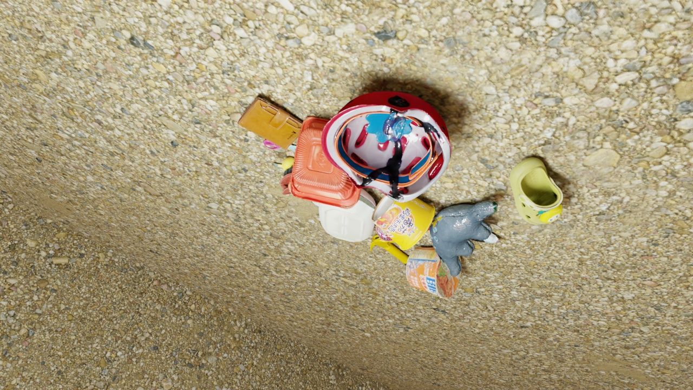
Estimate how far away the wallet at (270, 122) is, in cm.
113.1
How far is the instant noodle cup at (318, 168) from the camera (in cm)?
106.5
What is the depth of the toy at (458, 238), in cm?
125.3
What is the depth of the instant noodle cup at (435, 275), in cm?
145.4
